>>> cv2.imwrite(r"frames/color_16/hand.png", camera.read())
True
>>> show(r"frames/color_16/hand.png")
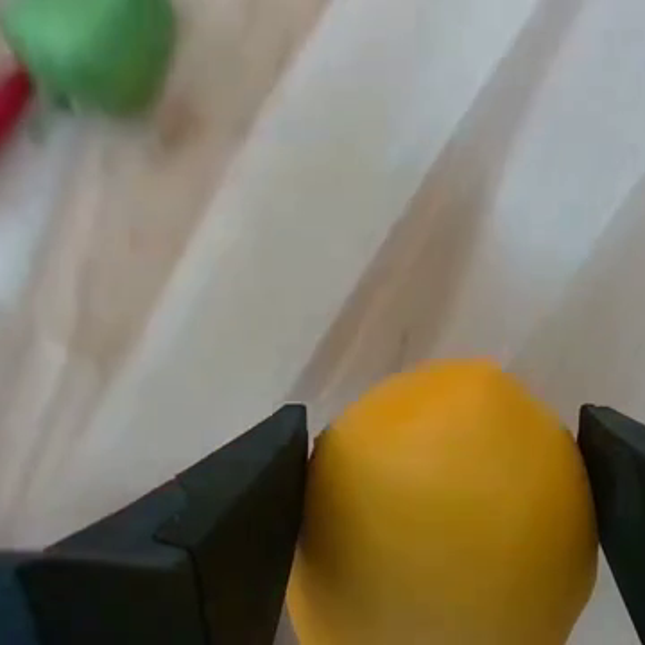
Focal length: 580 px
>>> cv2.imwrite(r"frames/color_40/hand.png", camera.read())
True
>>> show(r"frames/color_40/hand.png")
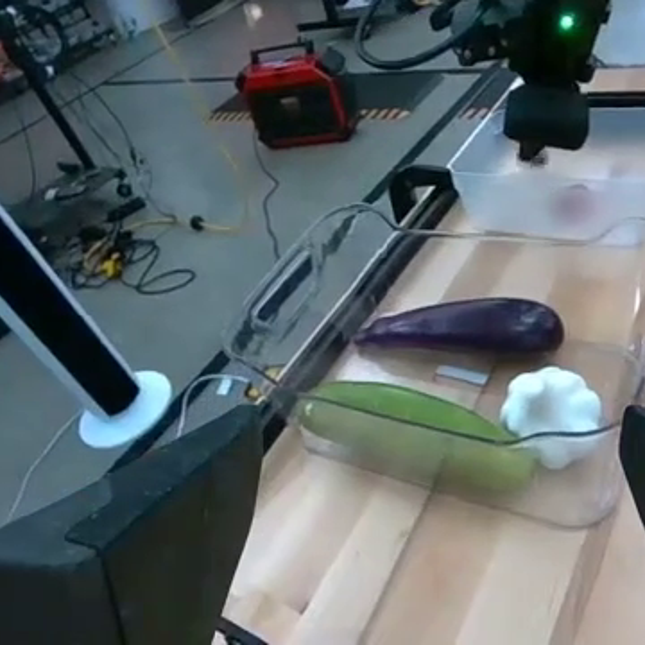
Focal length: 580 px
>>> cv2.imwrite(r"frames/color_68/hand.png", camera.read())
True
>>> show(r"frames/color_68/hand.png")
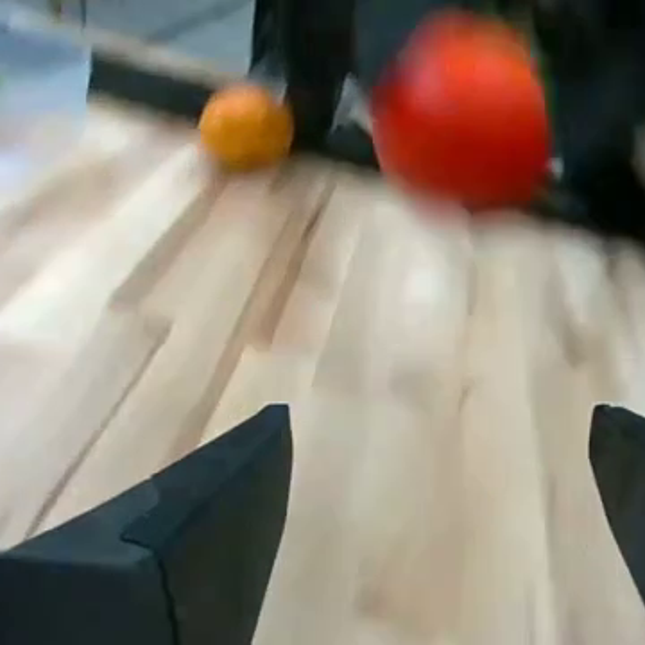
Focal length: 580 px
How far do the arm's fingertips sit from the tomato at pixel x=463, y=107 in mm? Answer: 58 millimeters
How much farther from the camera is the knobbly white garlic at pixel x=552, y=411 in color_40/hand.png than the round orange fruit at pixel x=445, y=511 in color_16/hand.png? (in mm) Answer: 255 millimeters
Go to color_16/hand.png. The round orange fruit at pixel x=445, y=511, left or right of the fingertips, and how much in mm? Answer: left: 2 millimeters
